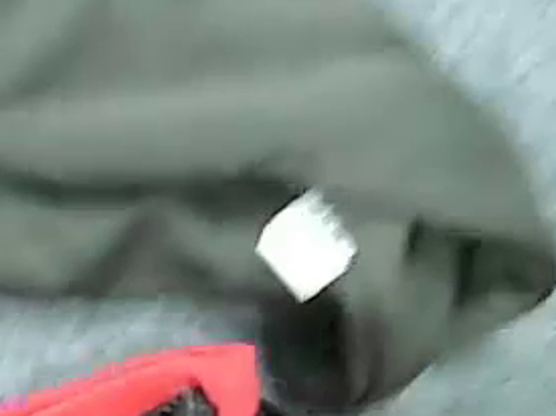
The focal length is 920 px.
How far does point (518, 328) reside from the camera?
0.22 m

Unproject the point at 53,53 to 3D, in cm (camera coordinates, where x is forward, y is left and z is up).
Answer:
(17.5, 4.2, 2.9)

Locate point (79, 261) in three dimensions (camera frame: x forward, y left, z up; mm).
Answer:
(175, 38, -10)

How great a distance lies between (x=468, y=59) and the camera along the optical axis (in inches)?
8.31

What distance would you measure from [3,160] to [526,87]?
0.386 feet

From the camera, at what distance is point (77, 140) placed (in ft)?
0.56

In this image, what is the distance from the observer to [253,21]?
18.5 cm

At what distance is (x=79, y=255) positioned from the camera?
0.17m

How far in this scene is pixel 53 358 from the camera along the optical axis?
19.9 cm

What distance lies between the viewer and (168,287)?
0.19 m

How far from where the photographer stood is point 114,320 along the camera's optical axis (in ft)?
0.65

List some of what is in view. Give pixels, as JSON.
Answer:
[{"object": "grey shirt", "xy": [47, 61]}]

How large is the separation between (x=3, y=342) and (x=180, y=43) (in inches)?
3.00
